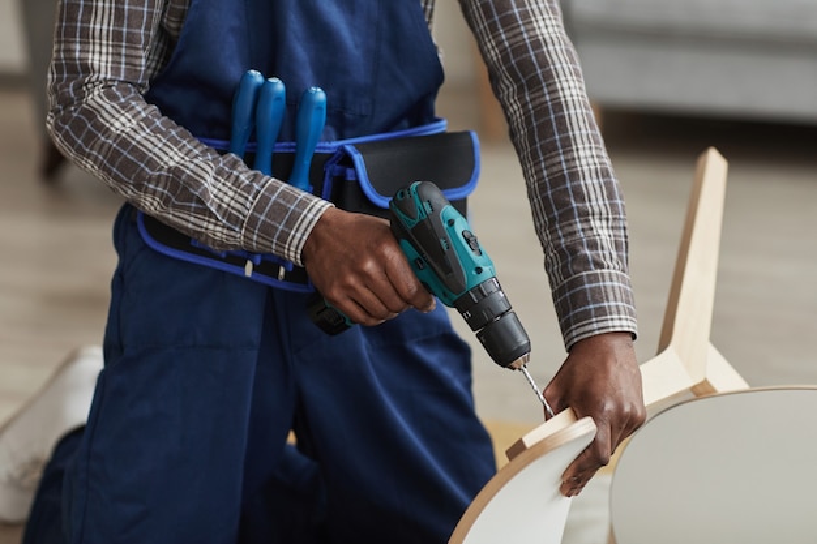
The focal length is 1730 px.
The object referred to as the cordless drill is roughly 0.24m long.
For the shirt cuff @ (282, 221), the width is 0.06m.
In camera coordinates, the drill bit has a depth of 1.62m.
